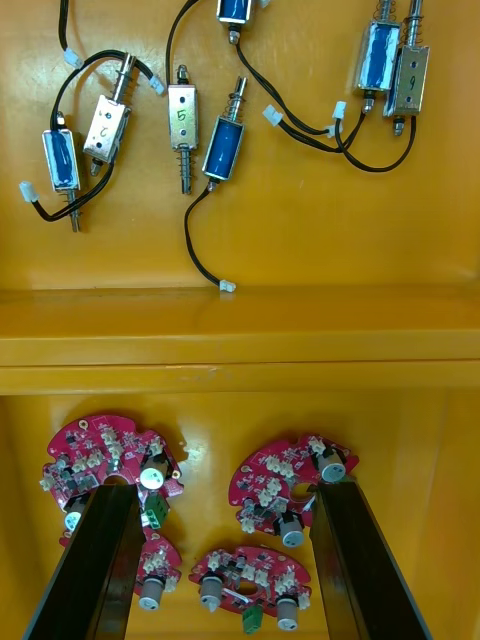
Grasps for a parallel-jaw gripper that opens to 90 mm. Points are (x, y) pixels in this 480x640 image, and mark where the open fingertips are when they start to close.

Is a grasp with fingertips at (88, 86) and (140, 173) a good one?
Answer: No

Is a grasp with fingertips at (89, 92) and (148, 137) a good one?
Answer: No

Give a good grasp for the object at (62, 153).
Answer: [[18, 76], [157, 180]]

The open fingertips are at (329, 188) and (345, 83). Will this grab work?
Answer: Yes

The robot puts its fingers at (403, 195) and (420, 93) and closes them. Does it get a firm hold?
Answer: No

